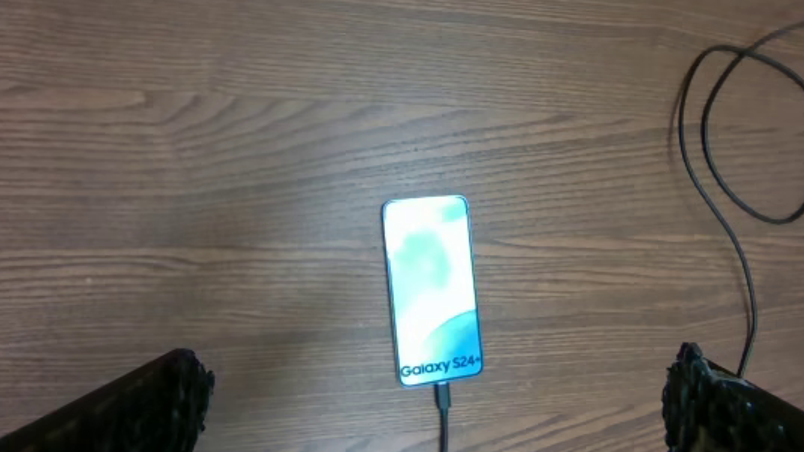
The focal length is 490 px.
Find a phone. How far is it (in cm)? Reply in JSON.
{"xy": [427, 224], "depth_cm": 42.4}
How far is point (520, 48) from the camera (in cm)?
47.1
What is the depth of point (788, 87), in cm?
55.8
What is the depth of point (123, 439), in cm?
7.3
